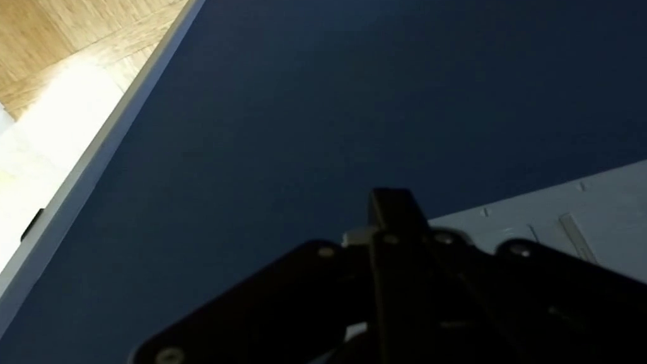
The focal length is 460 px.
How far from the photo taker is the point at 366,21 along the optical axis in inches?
20.08

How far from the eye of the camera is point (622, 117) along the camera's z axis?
257 mm

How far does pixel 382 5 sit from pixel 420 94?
21.5 cm

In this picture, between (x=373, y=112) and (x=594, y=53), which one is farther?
(x=373, y=112)

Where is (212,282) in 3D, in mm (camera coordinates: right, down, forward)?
(-72, 64, 297)

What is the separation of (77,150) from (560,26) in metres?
1.620

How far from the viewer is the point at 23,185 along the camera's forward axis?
1706mm

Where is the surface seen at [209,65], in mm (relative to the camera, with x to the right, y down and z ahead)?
(-161, -164, 643)

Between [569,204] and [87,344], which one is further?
[87,344]

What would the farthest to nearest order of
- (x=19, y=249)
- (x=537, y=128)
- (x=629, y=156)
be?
(x=19, y=249)
(x=537, y=128)
(x=629, y=156)

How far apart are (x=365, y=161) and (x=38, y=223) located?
0.359 m

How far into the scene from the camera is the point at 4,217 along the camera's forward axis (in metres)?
1.737

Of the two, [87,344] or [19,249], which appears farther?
[19,249]

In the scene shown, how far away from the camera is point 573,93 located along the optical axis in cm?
28.6

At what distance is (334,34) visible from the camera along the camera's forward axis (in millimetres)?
525

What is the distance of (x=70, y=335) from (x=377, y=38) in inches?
14.60

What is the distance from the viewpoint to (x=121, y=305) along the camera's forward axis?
322 millimetres

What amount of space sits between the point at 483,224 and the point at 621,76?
135mm

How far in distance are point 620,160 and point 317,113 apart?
230mm

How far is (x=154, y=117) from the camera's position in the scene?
0.588 m

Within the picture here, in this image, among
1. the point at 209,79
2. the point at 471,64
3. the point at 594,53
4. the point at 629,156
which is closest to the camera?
the point at 629,156

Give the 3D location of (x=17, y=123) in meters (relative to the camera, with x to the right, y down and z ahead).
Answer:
(-1.043, -0.200, 1.538)

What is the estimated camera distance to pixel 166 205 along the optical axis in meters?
0.400
